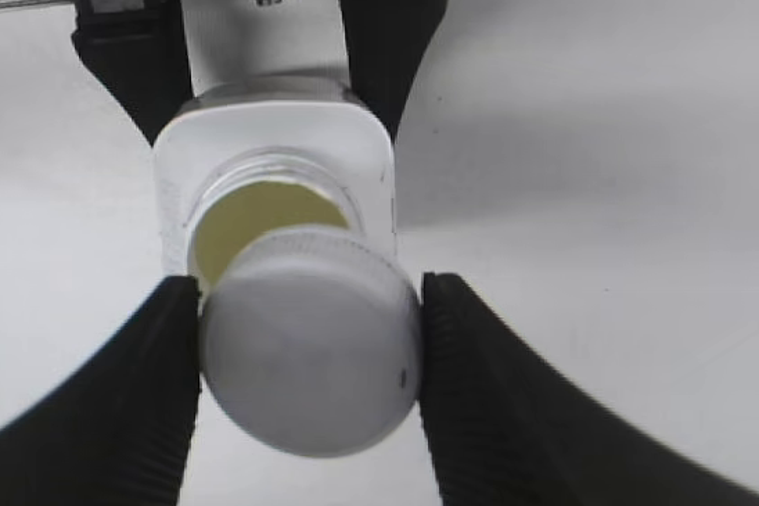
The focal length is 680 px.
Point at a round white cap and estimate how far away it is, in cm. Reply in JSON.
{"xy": [310, 322], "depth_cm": 10.7}
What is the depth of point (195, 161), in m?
0.154
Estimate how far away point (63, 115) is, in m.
0.245
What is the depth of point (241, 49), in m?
0.239
